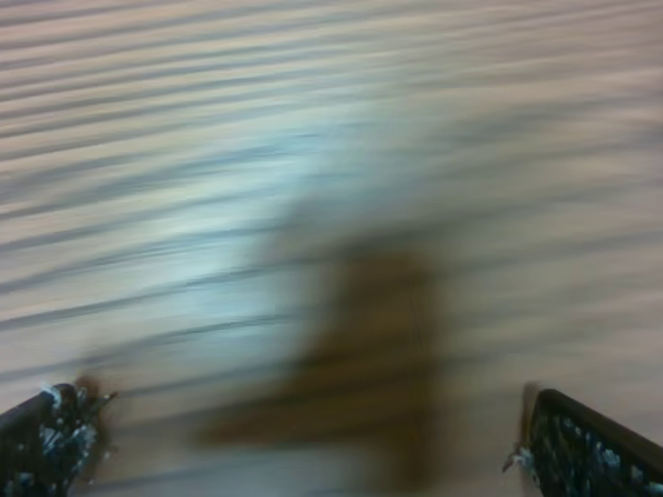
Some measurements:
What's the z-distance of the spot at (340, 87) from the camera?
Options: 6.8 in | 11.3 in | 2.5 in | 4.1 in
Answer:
4.1 in
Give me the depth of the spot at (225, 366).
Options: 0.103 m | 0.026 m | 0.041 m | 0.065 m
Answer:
0.103 m
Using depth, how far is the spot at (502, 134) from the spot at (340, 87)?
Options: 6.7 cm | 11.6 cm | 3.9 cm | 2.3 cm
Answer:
3.9 cm
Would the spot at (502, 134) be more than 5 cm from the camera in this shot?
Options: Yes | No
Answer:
Yes
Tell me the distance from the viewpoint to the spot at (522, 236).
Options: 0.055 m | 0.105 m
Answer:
0.105 m
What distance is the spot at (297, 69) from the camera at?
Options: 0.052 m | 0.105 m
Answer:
0.105 m
